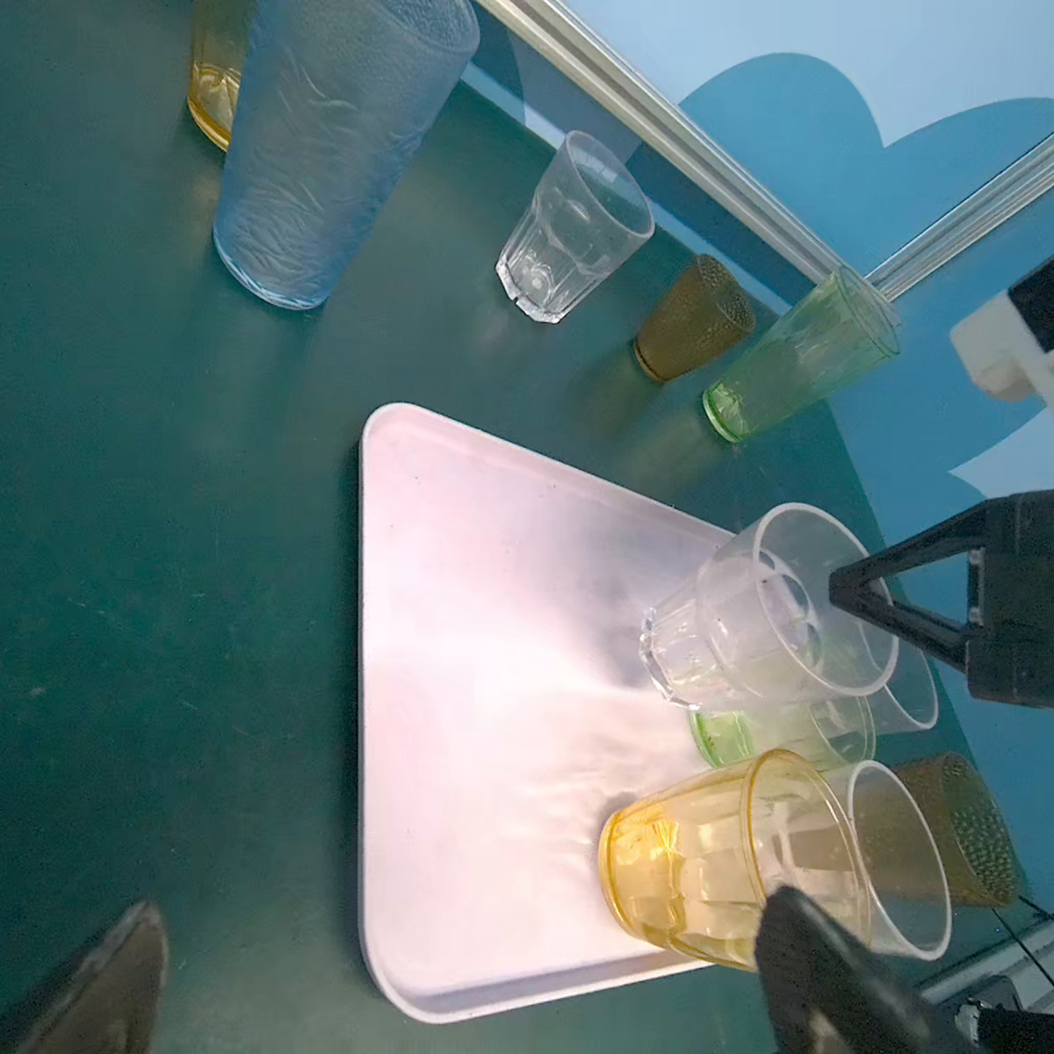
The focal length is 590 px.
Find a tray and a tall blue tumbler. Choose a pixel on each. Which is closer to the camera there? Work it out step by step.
Tray: at (521, 730), depth ≈ 29.1 cm
Tall blue tumbler: at (351, 71), depth ≈ 21.2 cm
Comparison: 21.2 < 29.1
Answer: tall blue tumbler
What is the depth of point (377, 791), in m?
0.239
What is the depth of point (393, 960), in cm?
21.9
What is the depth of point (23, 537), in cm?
20.3
